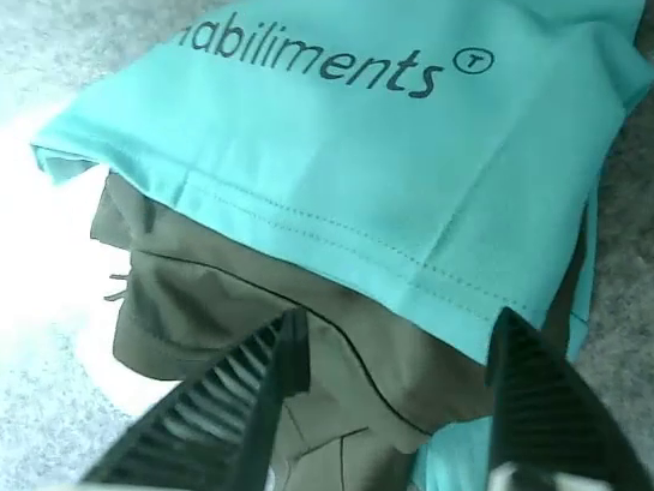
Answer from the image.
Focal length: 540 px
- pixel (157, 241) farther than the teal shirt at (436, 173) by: 4 cm
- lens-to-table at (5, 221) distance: 31 cm
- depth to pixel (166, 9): 27 cm
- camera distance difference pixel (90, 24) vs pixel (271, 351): 17 cm
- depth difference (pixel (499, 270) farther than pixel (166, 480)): 5 cm
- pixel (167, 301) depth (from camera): 18 cm
